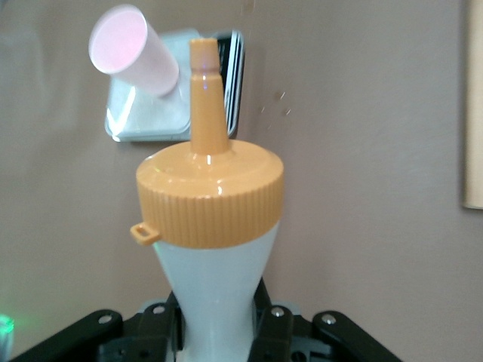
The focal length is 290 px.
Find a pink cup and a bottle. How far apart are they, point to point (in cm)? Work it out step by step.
Pink cup: at (126, 49), depth ≈ 31.7 cm
Bottle: at (210, 190), depth ≈ 8.4 cm
Offset in the image plane ≈ 18.9 cm
Depth offset = 31.7 − 8.4 = 23.3 cm
Straight-line distance = √(offset in the image plane² + depth offset²) = √(18.9² + 23.3²) = 30.0 cm
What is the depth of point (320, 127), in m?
0.350
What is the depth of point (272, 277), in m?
0.341
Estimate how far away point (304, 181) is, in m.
0.346
